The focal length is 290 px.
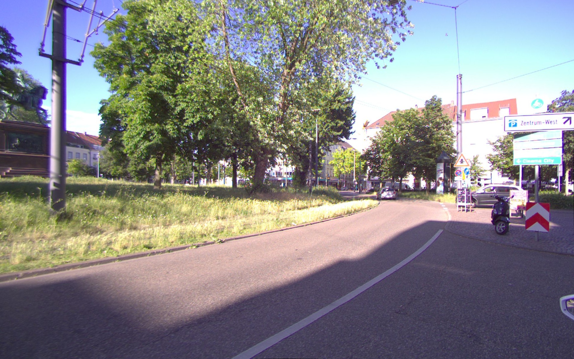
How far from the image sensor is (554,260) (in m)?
5.90

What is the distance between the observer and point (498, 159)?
3420cm

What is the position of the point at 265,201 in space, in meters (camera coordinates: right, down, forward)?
(-1.40, 1.07, 16.97)

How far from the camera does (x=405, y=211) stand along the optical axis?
1570 centimetres

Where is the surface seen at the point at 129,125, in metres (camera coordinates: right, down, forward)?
(-10.83, -3.64, 19.94)

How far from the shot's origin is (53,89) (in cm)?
937

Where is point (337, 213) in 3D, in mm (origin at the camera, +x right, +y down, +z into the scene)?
(2356, 1472, 14404)

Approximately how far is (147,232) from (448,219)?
36.9 feet

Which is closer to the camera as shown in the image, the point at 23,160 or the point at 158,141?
the point at 158,141

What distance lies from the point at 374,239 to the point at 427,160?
108 ft

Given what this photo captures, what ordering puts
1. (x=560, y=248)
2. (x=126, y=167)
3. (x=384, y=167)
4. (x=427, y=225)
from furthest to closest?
1. (x=126, y=167)
2. (x=384, y=167)
3. (x=427, y=225)
4. (x=560, y=248)

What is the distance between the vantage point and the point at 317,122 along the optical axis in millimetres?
42571

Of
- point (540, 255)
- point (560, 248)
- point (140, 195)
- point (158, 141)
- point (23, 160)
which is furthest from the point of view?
point (23, 160)

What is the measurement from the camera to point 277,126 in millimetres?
19845

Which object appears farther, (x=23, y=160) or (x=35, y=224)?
(x=23, y=160)

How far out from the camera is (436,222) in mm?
11469

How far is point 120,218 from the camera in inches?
408

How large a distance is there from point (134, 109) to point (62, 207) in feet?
41.3

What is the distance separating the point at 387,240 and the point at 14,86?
42.7 feet

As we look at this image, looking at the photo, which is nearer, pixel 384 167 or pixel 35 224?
pixel 35 224

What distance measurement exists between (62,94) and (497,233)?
14.0 m

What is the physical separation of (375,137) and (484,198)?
1480 inches

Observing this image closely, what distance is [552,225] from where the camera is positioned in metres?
11.0
